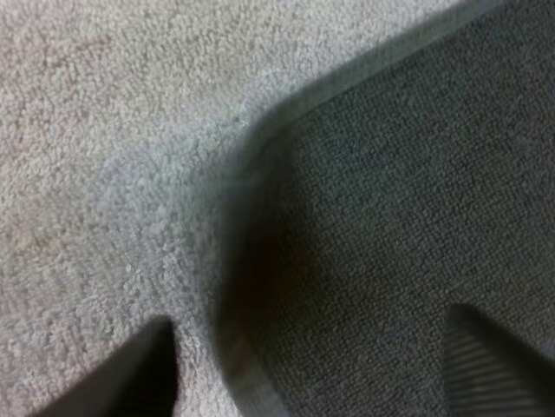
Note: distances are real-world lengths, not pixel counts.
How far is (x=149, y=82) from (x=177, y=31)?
2.0 cm

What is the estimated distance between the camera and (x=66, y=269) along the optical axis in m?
0.180

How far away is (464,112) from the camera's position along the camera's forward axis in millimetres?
196

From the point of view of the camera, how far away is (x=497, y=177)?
0.642 feet

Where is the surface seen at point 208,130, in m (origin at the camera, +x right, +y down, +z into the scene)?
(-0.028, -0.031, 0.186)

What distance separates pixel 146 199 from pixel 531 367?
0.453 ft

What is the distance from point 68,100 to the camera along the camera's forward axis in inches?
7.08

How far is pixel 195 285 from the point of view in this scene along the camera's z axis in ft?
0.607

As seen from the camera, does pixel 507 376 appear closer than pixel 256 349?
Yes

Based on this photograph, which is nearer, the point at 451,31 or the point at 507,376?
the point at 507,376

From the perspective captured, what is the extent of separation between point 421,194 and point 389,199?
0.012 metres

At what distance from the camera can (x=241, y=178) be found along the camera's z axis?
187 mm

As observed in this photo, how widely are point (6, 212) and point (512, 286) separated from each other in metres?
0.179

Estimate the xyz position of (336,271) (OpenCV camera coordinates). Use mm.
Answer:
(17, 19, 191)

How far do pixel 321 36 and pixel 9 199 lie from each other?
121mm

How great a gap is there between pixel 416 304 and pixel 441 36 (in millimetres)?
99

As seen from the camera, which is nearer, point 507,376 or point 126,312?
point 507,376

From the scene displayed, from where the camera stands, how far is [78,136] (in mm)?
180

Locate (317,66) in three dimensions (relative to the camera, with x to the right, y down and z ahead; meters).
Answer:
(0.010, -0.055, 0.190)

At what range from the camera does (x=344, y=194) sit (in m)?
0.191

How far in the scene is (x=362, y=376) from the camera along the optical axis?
191mm
